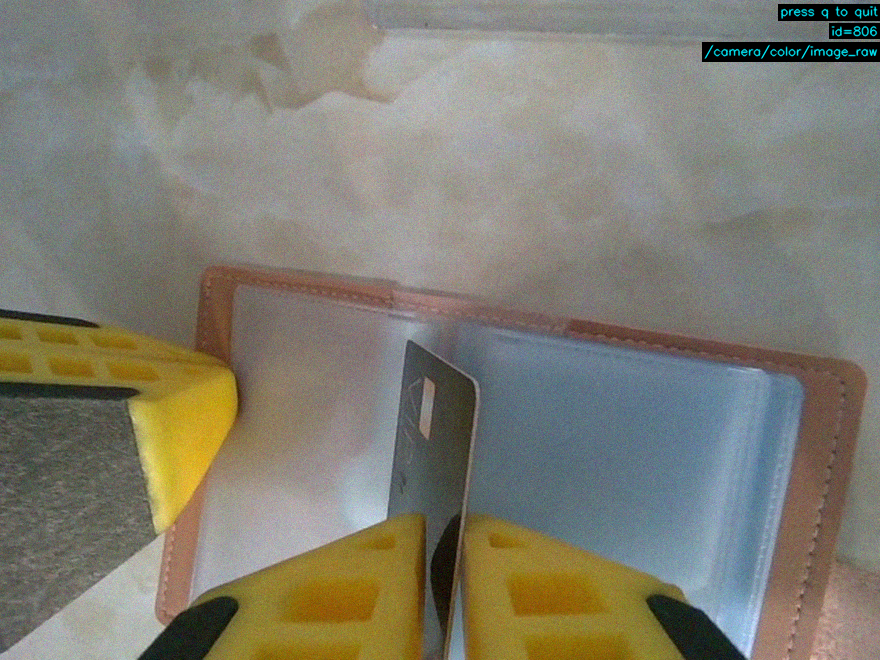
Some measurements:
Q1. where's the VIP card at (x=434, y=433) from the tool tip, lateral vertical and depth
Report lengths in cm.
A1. For the tool tip to get to the VIP card at (x=434, y=433), move it 0.2 centimetres left, 1.2 centimetres up and 1.5 centimetres forward.

